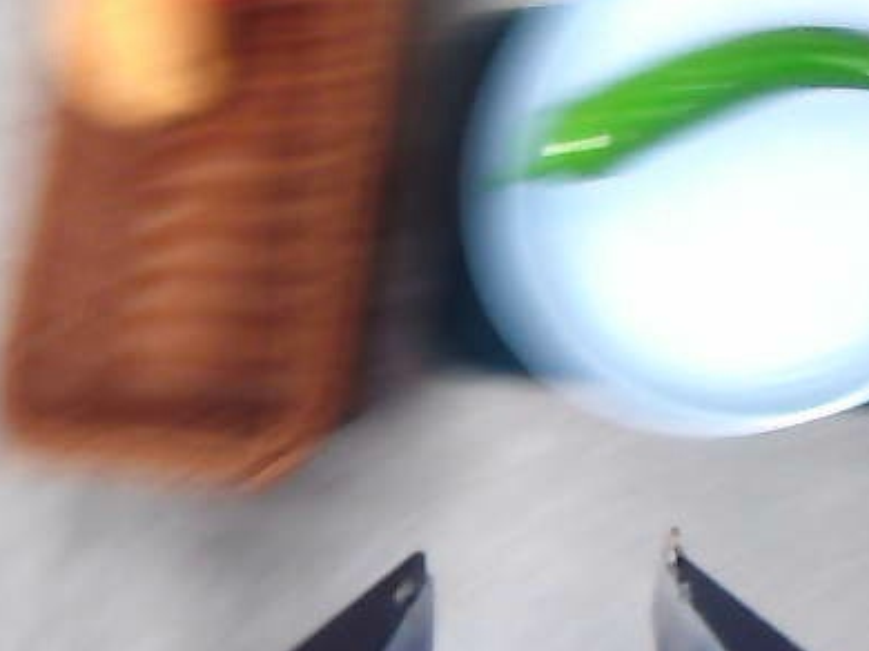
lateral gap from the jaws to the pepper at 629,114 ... Right 32 millimeters.
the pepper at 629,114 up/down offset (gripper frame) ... Up 31 millimeters.
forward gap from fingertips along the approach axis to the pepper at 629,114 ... 266 millimeters.
